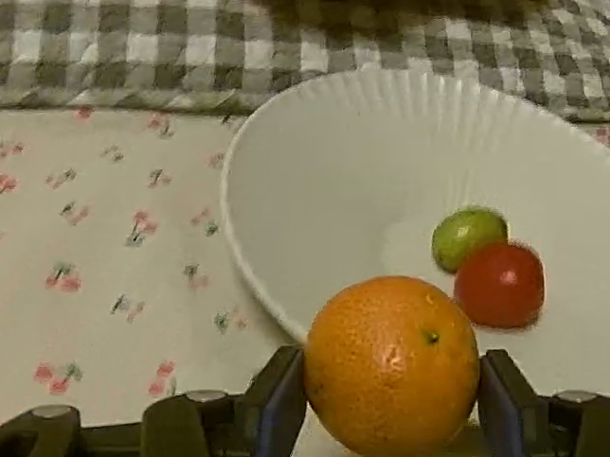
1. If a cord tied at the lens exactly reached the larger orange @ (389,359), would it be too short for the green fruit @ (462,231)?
yes
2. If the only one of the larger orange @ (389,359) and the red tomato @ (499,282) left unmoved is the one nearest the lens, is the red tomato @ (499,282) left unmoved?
no
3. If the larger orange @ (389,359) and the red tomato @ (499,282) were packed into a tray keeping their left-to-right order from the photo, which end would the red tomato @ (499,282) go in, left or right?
right
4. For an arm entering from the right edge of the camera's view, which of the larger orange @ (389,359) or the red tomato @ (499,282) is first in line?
the red tomato
